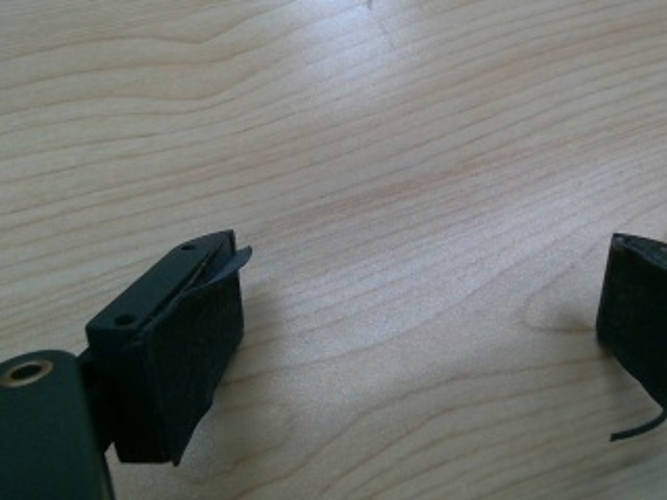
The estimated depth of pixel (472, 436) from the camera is 9.1 cm.
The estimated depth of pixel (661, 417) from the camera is 8.9 cm.
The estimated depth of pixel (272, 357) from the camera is 10.2 cm.
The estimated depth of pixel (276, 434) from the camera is 9.5 cm.
